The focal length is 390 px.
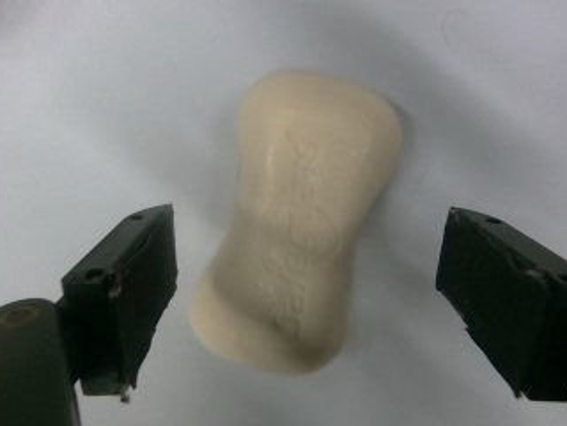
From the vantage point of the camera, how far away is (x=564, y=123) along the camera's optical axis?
14.4 cm

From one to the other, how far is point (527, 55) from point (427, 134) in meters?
0.044

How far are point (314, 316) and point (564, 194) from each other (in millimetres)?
107

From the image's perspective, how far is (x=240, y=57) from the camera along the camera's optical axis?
0.449 ft

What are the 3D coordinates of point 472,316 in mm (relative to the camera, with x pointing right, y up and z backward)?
(43, -24, -90)

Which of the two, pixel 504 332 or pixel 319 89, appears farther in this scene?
pixel 319 89

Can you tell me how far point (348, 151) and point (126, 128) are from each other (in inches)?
3.22

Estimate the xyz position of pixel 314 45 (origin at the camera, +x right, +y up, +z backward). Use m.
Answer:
(0.011, 0.060, -0.137)

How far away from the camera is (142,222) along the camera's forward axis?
0.087 meters

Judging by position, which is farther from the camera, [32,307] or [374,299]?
[374,299]

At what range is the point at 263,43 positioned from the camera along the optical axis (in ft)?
0.447

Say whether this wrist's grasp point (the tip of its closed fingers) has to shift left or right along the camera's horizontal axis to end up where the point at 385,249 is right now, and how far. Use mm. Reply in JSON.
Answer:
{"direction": "right", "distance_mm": 34}

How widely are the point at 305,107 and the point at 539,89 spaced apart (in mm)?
93

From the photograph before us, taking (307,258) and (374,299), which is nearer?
(307,258)

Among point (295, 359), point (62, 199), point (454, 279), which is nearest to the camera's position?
point (454, 279)

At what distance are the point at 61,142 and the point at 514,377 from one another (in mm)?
152

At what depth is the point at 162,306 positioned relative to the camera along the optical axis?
9.0 cm

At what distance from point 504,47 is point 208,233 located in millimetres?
126

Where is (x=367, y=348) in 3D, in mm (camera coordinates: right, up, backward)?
(33, -53, -152)

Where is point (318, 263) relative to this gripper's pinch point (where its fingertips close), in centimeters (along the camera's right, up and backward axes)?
(0.6, -0.8, -0.1)

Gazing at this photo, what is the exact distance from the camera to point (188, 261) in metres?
0.145

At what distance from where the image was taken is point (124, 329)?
2.70 inches

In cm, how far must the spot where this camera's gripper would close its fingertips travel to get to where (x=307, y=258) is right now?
0.7

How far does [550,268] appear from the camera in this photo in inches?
2.77

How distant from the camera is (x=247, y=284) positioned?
0.114 m

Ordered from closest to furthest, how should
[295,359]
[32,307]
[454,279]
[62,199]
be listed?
[32,307]
[454,279]
[295,359]
[62,199]

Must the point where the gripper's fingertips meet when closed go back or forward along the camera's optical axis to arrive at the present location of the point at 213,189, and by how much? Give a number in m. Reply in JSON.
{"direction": "forward", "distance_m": 0.029}
